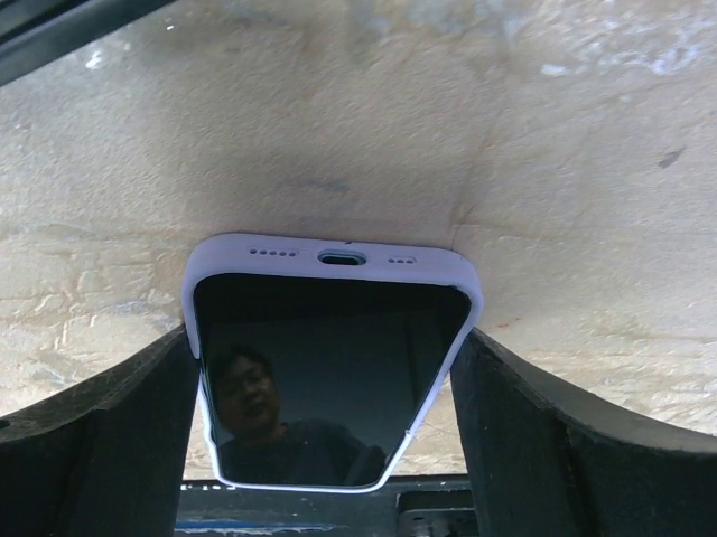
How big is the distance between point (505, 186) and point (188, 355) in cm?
9.0

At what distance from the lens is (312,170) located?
10.3cm

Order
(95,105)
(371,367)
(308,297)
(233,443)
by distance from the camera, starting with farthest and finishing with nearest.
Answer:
(233,443) > (371,367) > (308,297) > (95,105)

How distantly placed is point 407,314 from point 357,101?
56 millimetres

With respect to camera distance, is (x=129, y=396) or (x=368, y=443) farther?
(x=368, y=443)

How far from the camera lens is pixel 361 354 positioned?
0.441 ft

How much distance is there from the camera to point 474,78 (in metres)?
0.09

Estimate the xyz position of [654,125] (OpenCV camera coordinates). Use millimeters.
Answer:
(58, -28, 99)

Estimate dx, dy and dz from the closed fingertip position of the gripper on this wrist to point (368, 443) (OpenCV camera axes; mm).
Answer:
(14, 32, 20)

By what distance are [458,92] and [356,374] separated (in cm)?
8.2

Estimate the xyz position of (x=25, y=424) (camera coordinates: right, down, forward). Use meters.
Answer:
(-0.051, 0.024, 0.070)

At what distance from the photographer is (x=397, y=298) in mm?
120

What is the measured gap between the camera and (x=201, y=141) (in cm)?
9.6

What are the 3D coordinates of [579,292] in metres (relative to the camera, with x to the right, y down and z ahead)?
(0.062, 0.007, 0.140)

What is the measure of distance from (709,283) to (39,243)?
0.18m

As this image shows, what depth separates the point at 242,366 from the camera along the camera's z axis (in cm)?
13.5

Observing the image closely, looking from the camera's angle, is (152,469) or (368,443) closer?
(152,469)

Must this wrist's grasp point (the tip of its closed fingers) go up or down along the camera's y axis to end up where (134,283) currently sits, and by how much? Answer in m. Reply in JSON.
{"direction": "up", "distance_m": 0.024}

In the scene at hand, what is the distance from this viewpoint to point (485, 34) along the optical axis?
8.3cm

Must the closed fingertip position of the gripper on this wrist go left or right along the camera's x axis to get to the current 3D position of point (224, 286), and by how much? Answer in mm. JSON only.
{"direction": "left", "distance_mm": 21}

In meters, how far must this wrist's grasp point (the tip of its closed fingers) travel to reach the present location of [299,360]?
0.01

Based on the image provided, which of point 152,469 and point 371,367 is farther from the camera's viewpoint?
point 371,367

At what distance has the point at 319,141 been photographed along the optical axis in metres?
0.10

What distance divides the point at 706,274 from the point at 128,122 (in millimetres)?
149

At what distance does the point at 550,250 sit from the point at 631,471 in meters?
0.07

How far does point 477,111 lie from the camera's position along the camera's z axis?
0.10m

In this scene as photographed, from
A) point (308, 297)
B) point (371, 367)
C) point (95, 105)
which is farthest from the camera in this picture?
point (371, 367)
